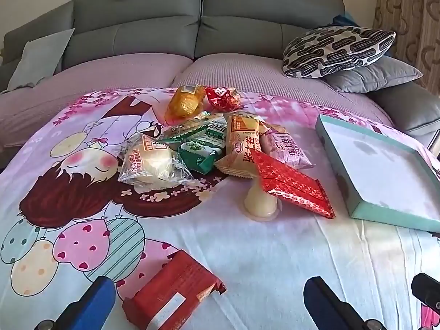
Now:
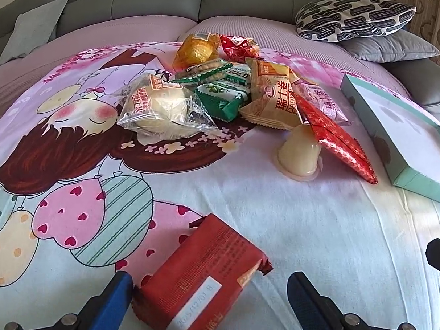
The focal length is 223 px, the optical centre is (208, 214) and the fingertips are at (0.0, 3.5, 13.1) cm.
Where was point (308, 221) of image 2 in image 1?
[263, 254]
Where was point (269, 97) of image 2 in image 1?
[237, 152]
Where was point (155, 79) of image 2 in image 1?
[146, 140]
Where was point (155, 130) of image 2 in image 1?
[147, 182]
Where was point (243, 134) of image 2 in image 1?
[217, 183]
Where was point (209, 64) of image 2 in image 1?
[190, 124]
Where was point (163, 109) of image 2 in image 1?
[152, 167]
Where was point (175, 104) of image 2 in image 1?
[161, 163]
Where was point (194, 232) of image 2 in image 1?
[170, 261]
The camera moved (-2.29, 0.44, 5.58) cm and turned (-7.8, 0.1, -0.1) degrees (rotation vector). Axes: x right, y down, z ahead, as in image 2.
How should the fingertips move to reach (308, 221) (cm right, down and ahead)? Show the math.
In image 1: (263, 254)
Lens distortion: too large to triangulate
Depth by eye ≈ 15.3 cm
Right of the camera ≈ 7.4 cm
Down from the camera ≈ 0.5 cm
Offset = (right, down, depth) - fingertips = (7.4, 0.5, 15.3) - (0.0, 3.5, 13.1) = (7.4, -3.0, 2.2) cm
Between the fingers? no
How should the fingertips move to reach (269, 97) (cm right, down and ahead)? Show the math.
In image 1: (237, 152)
Lens distortion: too large to triangulate
Depth by eye ≈ 18.1 cm
Right of the camera ≈ 5.7 cm
Down from the camera ≈ -10.9 cm
Offset = (right, down, depth) - fingertips = (5.7, -10.9, 18.1) - (0.0, 3.5, 13.1) = (5.7, -14.4, 5.0) cm
Between the fingers? no
